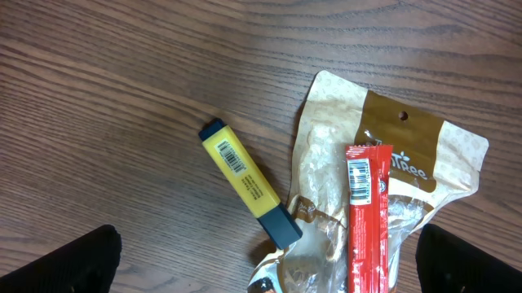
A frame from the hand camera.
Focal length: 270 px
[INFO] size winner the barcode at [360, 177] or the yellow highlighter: The yellow highlighter.
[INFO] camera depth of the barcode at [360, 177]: 19 cm.
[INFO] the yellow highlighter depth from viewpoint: 21 cm.
